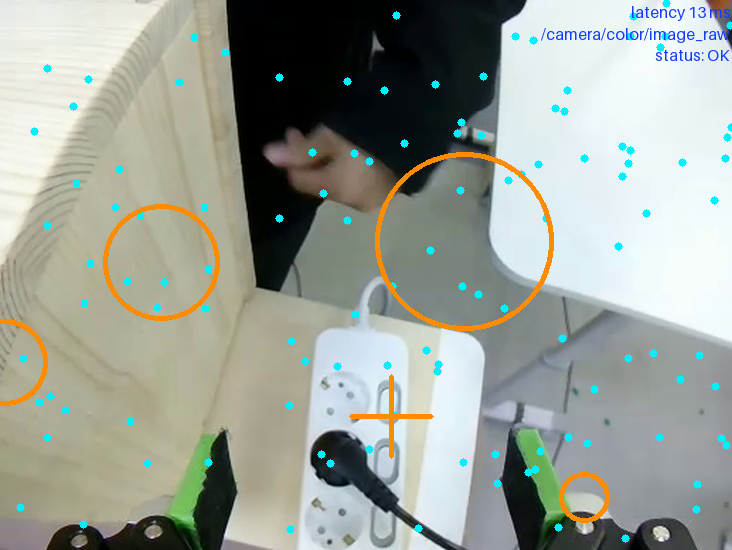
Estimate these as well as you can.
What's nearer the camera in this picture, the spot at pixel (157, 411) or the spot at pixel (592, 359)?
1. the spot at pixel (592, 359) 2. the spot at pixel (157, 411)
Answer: 2. the spot at pixel (157, 411)
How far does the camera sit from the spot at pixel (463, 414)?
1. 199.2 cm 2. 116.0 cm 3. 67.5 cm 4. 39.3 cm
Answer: 4. 39.3 cm
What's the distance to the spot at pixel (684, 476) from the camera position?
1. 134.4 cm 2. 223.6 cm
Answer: 1. 134.4 cm
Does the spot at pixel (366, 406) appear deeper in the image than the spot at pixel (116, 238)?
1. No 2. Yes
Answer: 2. Yes
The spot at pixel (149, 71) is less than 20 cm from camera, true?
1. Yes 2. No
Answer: 1. Yes
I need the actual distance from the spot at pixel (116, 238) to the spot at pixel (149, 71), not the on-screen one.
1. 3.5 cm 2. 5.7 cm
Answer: 2. 5.7 cm
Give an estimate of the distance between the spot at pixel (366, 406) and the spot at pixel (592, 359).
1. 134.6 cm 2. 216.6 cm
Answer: 1. 134.6 cm
